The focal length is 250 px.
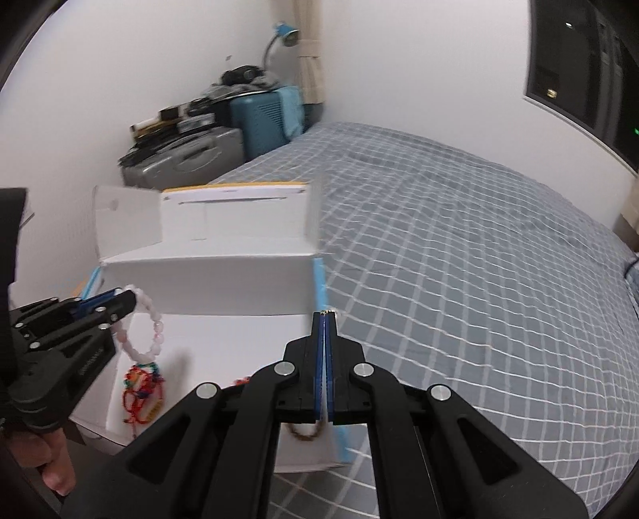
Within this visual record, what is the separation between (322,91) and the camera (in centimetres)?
99.8

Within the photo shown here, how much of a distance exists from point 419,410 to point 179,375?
335 mm

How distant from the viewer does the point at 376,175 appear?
785 mm

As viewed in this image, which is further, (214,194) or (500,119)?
(500,119)

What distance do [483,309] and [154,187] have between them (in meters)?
0.888

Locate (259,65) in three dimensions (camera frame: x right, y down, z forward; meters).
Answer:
(-0.348, -1.013, 0.948)

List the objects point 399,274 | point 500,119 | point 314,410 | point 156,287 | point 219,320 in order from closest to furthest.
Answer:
point 314,410
point 156,287
point 219,320
point 399,274
point 500,119

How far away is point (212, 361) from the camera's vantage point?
29.7 cm

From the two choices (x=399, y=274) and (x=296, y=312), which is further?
(x=399, y=274)

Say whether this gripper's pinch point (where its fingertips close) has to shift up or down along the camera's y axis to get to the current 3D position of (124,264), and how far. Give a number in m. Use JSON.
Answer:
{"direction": "up", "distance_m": 0.031}

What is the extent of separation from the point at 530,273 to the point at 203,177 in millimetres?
1041

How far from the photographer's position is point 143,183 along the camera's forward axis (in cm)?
56.0

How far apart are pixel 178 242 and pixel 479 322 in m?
0.624

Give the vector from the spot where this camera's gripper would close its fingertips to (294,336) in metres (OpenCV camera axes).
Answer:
(-0.048, 0.074, 0.213)

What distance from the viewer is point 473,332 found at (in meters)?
0.348

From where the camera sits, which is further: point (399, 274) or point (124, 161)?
point (124, 161)

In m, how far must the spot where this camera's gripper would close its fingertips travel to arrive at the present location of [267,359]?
0.223

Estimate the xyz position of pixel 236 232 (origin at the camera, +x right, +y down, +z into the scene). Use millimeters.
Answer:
(-191, -59, 499)

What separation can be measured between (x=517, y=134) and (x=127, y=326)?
1418mm

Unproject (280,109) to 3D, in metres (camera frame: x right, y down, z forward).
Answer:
(-0.200, -0.657, 0.918)

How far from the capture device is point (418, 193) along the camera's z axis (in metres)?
0.719

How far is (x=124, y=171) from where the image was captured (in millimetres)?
584

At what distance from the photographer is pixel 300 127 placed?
1.071 metres

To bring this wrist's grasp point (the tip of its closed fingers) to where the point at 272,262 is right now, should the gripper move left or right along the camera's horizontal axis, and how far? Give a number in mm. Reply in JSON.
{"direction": "left", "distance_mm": 67}

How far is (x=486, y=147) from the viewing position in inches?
33.49

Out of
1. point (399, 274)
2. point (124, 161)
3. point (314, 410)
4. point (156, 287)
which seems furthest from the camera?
point (124, 161)

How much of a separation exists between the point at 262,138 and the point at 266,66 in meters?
0.524
